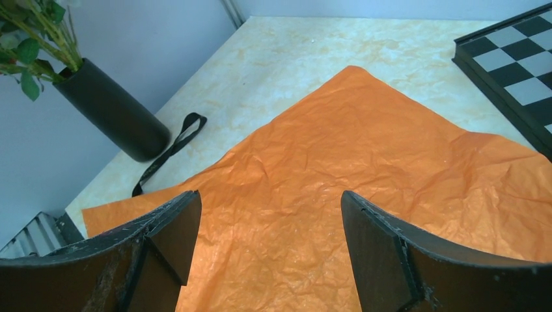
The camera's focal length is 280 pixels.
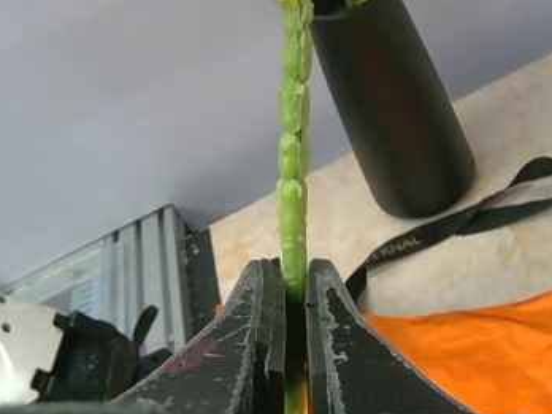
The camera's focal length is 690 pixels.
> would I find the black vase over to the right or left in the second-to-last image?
Left.
